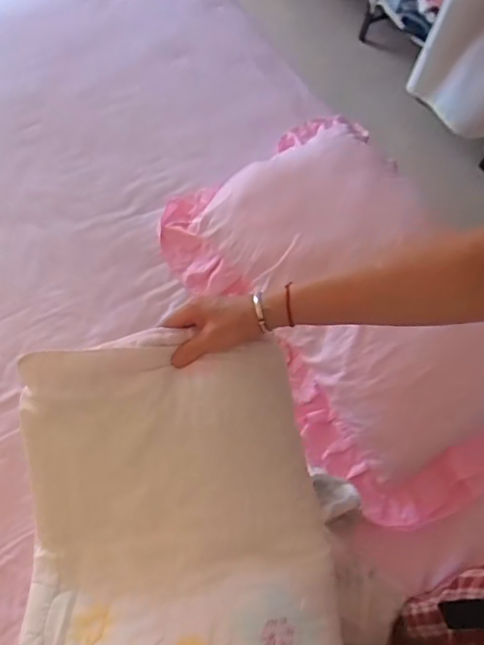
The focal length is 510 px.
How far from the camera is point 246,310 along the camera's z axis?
0.566 m

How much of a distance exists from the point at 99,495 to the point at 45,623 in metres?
0.151

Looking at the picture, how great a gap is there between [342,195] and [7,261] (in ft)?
2.182

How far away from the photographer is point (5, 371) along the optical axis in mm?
895

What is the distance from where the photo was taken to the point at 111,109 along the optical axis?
1241 mm

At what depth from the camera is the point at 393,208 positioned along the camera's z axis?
107.1 cm

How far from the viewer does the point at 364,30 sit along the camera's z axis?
219.8cm

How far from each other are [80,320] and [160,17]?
2.632 ft

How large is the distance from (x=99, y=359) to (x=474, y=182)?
1.656 meters

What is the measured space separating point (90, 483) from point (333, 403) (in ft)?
1.649

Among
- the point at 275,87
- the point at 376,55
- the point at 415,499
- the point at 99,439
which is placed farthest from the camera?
the point at 376,55

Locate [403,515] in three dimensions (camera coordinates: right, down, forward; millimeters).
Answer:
(258, 335, 872)

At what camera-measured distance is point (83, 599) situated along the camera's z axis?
486mm

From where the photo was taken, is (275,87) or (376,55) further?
(376,55)

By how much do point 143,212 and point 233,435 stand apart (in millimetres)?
704

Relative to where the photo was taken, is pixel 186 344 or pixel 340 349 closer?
pixel 186 344

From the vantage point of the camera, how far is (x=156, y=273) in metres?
1.103

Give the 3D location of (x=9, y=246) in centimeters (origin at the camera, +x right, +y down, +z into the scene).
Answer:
(-49.7, -14.9, 104.7)

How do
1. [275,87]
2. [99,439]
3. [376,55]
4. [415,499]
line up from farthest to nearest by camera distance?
[376,55], [275,87], [415,499], [99,439]

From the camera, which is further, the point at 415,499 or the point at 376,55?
the point at 376,55

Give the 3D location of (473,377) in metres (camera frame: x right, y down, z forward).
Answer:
(0.368, 0.114, 0.947)

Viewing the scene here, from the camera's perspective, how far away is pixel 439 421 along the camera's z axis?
0.923 metres

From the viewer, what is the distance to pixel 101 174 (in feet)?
3.838
